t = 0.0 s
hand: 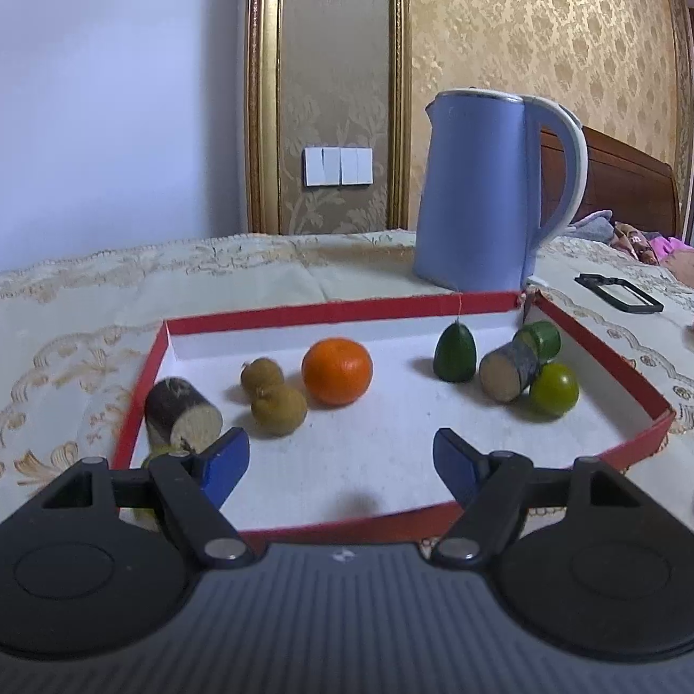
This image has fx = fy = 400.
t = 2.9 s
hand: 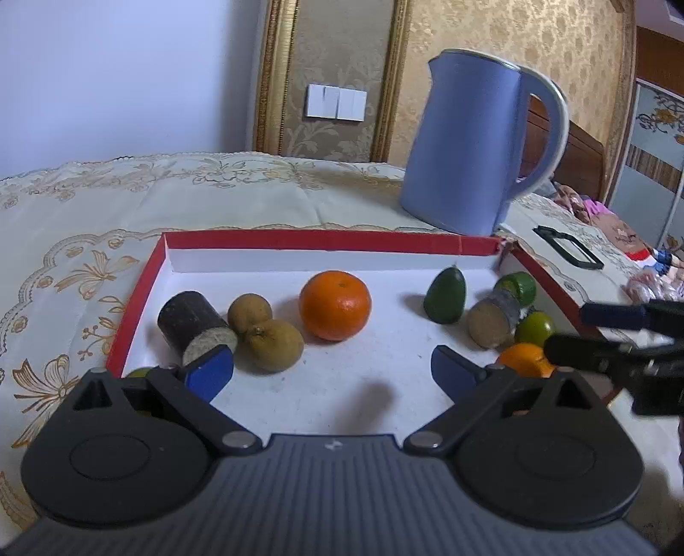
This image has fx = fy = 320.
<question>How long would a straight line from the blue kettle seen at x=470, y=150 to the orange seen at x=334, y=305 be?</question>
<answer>approx. 269 millimeters</answer>
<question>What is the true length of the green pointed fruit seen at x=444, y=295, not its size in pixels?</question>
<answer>approx. 42 millimeters</answer>
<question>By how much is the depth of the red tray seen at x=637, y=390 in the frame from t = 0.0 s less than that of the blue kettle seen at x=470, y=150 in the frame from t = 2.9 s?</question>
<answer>109 millimeters</answer>
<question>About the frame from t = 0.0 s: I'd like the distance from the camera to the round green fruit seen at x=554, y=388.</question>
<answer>approx. 224 millimeters</answer>
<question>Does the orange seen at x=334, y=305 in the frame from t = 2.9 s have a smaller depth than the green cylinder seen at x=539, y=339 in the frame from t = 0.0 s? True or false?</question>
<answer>true</answer>
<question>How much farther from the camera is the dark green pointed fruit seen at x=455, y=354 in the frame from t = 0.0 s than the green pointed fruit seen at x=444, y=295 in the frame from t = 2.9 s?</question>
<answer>51 millimeters</answer>
